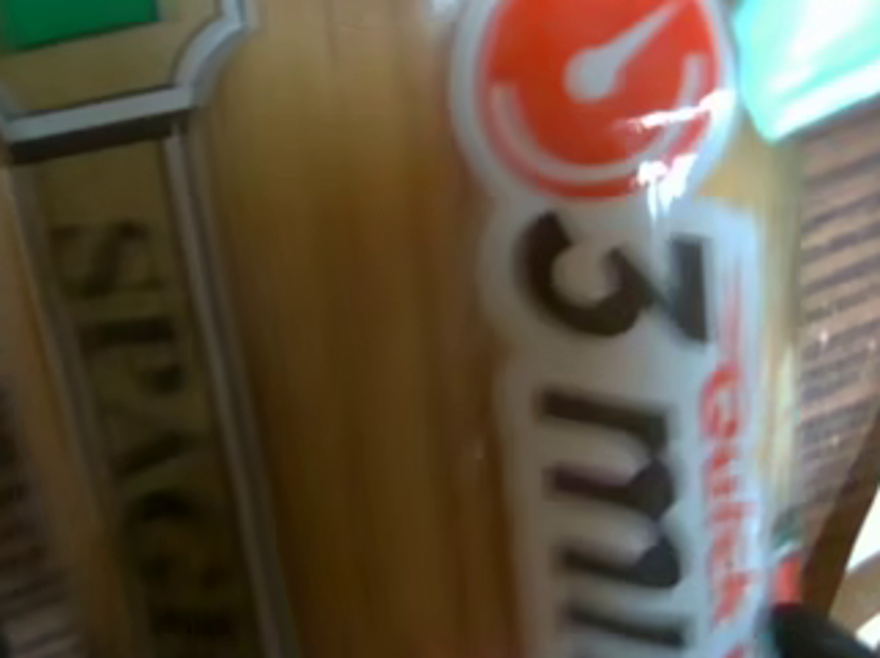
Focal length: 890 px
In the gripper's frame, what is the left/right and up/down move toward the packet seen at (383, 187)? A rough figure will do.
Right 0 inches, up 2 inches
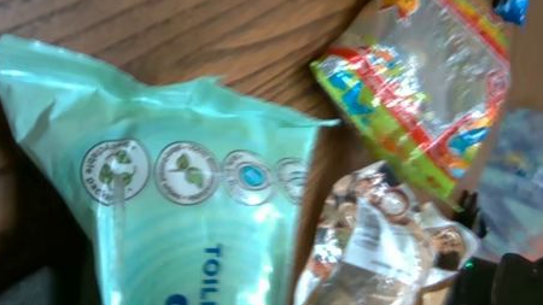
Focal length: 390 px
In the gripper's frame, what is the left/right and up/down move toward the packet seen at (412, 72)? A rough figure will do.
Right 3 inches, up 0 inches
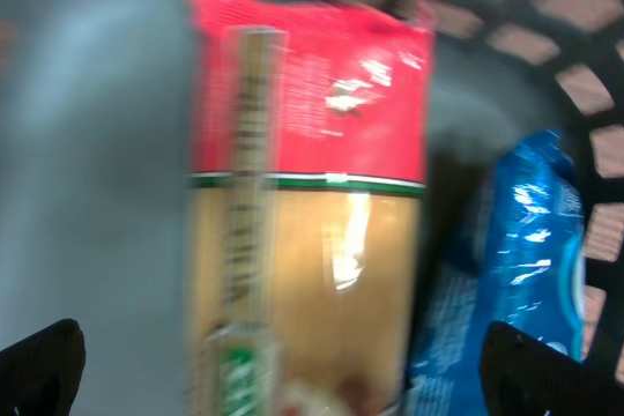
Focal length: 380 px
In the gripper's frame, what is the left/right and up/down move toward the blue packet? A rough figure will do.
Right 3 inches, up 0 inches
